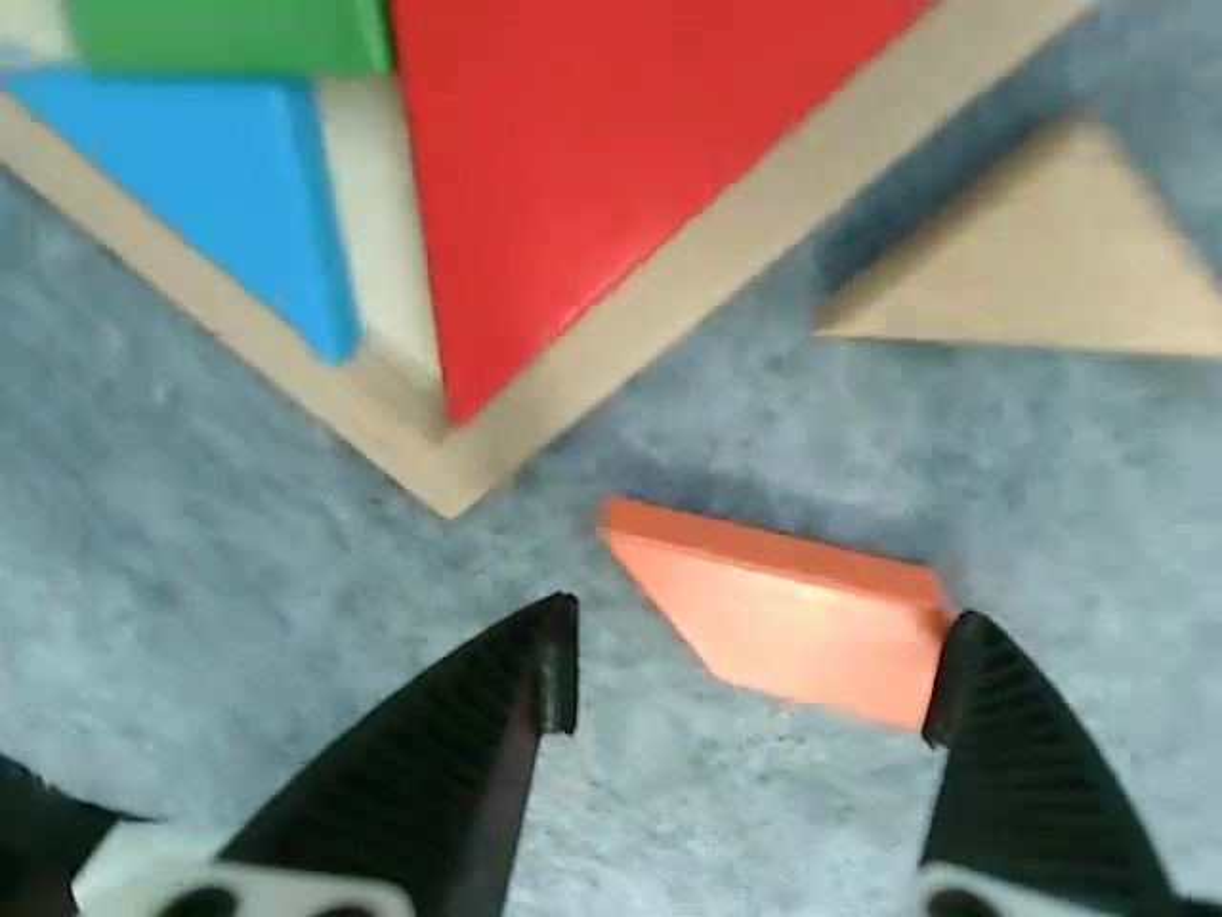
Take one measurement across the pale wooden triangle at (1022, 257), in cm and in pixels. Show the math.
True span: about 2.1 cm
Edge pixels: (1017, 345), (1029, 139)
Span in pixels = sqrt((1029 - 1017)^2 + (345 - 139)^2) = 206 px
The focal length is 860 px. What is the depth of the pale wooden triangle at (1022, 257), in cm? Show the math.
Depth = focal length * true span / span in pixels = 860 * 2.1 / 206 = 8.8 cm
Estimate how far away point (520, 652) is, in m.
0.11
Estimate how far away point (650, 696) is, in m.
0.15
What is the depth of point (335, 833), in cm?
8.0
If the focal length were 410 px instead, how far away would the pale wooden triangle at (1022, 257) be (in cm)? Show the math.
Depth = focal length * true span / span in pixels = 410 * 2.1 / 206 = 4.2 cm
